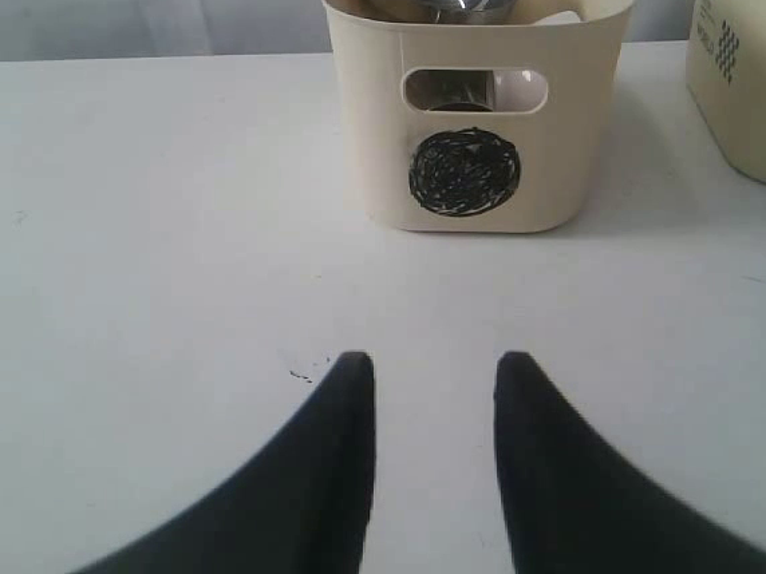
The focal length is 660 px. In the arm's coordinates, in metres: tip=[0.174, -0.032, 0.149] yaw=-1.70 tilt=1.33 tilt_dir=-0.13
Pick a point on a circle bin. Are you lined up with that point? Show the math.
Circle bin: at (376, 133)
Where the gripper would land if lowered vertically: below the image
Offset right in the image ≈ -0.028 m
Offset up in the image ≈ 0.254 m
Image right, in the arm's axes = (cos(yaw), sin(yaw)) = (cos(-1.70), sin(-1.70)) = (-0.129, -0.992)
Image up, in the arm's axes = (-sin(yaw), cos(yaw)) = (0.992, -0.129)
Move = offset right × image right + offset up × image up = -0.028 × (-0.129, -0.992) + 0.254 × (0.992, -0.129) = (0.256, -0.005) m
Goal = tip + move = (0.174, -0.032) + (0.256, -0.005) = (0.430, -0.037) m
Distance to move = √(0.256² + (-0.005)²) = 0.256 m
Lined up (within 0.02 m)? 0.256 ≥ 0.02, so no
